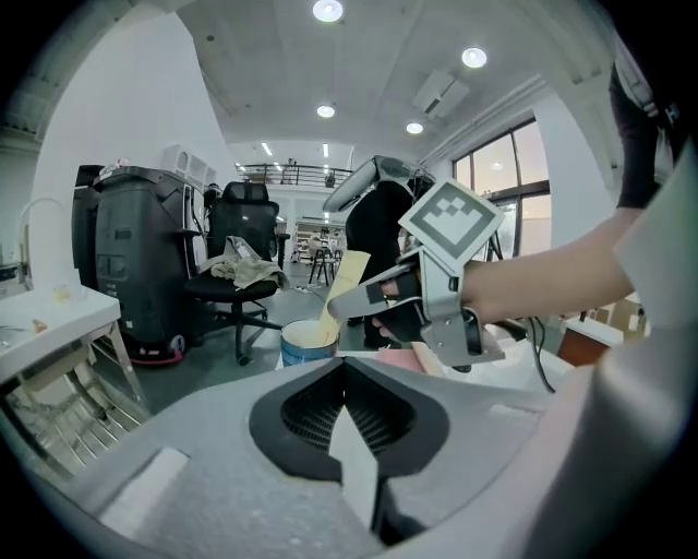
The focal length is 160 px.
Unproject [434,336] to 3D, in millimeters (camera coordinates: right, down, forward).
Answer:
(74, 51, 127)

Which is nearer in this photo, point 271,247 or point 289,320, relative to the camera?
point 271,247

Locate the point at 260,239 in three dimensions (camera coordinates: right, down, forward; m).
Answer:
(-0.657, -0.279, 1.137)

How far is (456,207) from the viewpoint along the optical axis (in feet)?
0.353

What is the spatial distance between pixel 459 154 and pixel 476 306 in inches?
279.46

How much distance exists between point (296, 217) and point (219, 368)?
19.723 ft

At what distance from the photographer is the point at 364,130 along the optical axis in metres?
4.759

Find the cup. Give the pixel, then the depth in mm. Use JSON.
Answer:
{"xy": [305, 343], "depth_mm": 184}

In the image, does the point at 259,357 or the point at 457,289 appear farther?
the point at 259,357

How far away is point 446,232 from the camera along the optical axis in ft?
0.357

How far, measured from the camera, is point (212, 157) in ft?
6.635

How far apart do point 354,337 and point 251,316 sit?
31.65 inches

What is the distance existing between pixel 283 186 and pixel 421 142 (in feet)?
17.833

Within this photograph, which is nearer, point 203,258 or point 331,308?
point 331,308

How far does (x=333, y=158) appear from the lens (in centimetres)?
616.5

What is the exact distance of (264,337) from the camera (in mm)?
1079

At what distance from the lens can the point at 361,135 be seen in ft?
16.328

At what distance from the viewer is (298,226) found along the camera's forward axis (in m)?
6.134
